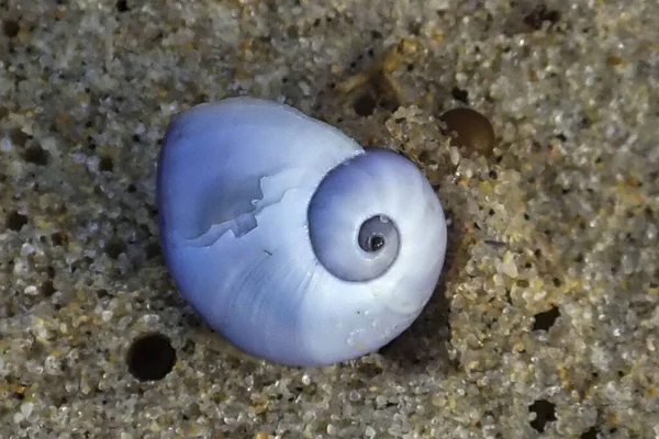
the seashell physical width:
1.5 cm
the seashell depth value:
5.2 cm
